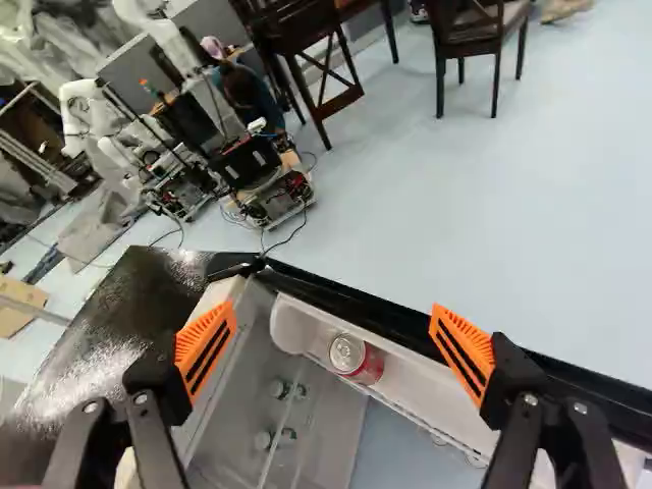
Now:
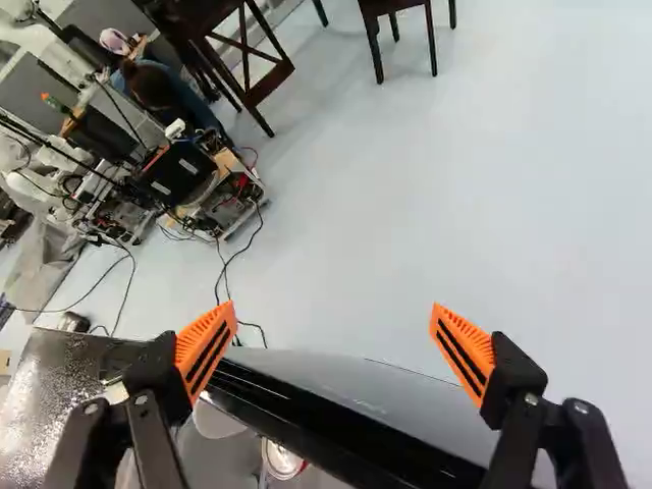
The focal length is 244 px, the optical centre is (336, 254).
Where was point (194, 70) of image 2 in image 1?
[274, 82]
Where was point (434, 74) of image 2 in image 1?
[492, 116]
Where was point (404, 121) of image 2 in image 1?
[458, 153]
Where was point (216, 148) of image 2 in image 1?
[283, 148]
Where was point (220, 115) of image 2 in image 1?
[288, 124]
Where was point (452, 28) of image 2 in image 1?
[517, 78]
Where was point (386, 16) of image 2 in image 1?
[455, 61]
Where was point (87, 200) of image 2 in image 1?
[159, 174]
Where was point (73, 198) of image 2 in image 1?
[148, 170]
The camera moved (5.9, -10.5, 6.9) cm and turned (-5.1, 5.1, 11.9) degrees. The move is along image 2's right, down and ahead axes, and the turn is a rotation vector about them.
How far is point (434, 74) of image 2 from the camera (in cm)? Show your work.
Match in image 1: (492, 116)
Lens distortion: small
With the camera's turn undone = (492, 116) rotated by (5.1, -5.1, -11.9) degrees = (438, 65)
Parallax in y = 65 - 74 = -9 px, too small to triangulate
Depth ≈ 142.5 cm
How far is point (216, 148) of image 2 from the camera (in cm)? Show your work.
Match in image 1: (283, 148)
Lens distortion: small
With the camera's turn undone = (283, 148) rotated by (5.1, -5.1, -11.9) degrees = (232, 134)
Parallax in x = 232 - 216 = 16 px
Pixels from centre = 232 - 336 = -104 px
Depth = (focal length * move right - pixels from centre * move ahead) / parallax = (244 * 5.9 - (-104) * 6.9) / 16 = (1439.6 - (-717.6)) / 16 = 2157.2 / 16 = 134.8 cm
